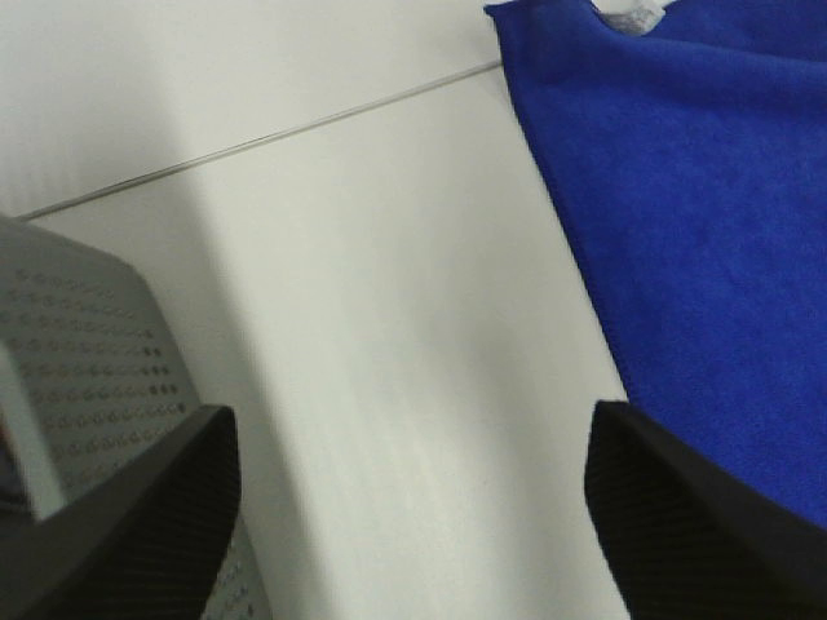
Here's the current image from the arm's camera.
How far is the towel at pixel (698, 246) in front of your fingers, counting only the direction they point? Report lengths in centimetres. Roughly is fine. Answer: About 22 cm along the axis.
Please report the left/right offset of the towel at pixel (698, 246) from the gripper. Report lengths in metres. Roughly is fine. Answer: Close to 0.16 m to the right.
